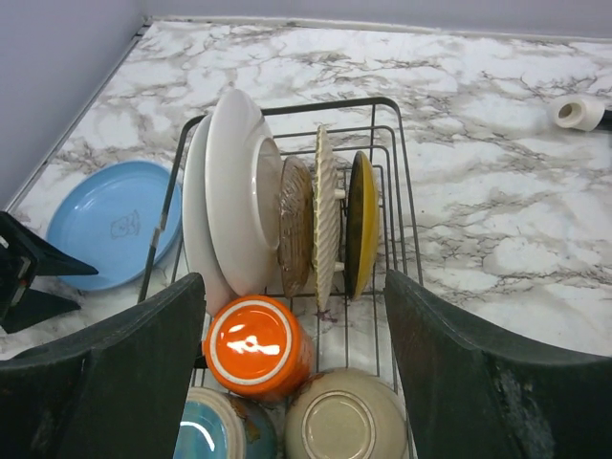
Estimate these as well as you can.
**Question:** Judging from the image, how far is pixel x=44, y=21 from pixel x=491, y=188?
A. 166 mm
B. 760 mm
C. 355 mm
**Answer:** B

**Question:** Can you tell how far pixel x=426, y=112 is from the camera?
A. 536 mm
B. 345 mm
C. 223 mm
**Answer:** A

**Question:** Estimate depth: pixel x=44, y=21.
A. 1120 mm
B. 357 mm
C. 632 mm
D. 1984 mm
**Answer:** C

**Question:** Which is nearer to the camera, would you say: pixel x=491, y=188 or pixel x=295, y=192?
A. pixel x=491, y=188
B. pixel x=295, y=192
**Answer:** B

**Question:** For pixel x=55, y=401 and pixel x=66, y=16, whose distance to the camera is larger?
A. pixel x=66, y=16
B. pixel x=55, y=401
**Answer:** A

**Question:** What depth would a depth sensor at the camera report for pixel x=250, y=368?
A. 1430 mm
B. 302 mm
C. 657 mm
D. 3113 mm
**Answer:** B

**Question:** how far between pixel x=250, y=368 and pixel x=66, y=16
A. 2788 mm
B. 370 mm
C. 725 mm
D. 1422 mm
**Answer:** C

